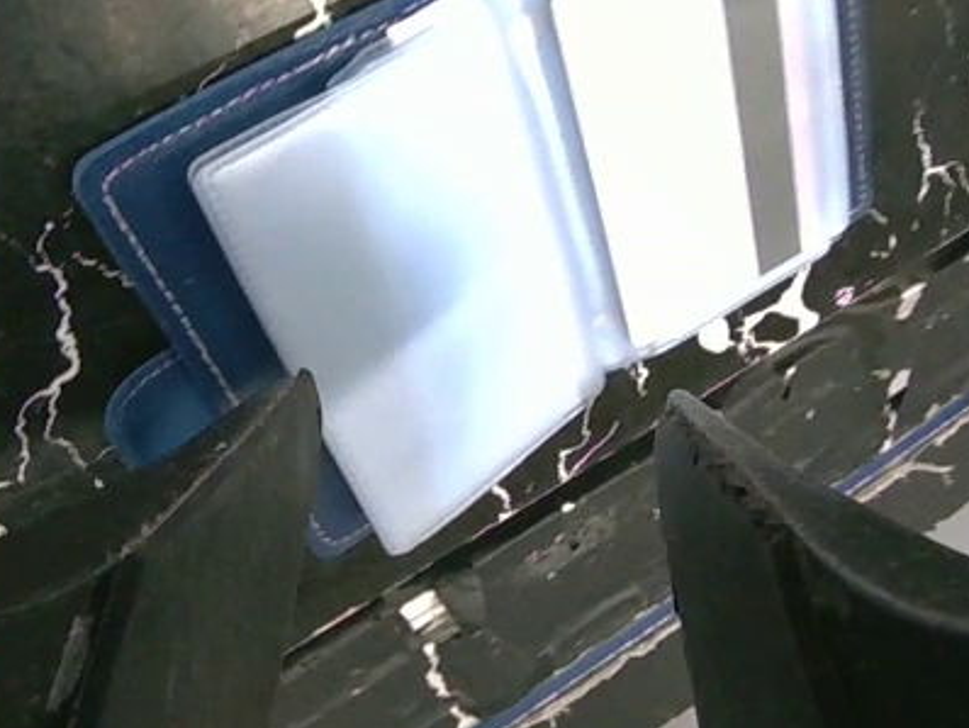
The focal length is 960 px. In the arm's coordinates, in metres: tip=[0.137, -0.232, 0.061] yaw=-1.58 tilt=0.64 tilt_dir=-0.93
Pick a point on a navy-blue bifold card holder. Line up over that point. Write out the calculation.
Navy-blue bifold card holder: at (493, 191)
Where the gripper would land: (405, 318)
Offset right in the picture ≈ 0.021 m
Offset up in the picture ≈ 0.019 m
Picture right, in the arm's axes = (cos(yaw), sin(yaw)) = (cos(-1.58), sin(-1.58)) = (-0.009, -1.000)
Picture up, in the arm's axes = (-sin(yaw), cos(yaw)) = (1.000, -0.009)
Move = offset right × picture right + offset up × picture up = 0.021 × (-0.009, -1.000) + 0.019 × (1.000, -0.009) = (0.019, -0.021) m
Target = tip + move = (0.137, -0.232) + (0.019, -0.021) = (0.156, -0.253) m
Length of the move = √(0.019² + (-0.021)²) = 0.028 m
Lined up already (within 0.02 m)? 0.028 ≥ 0.02, so no
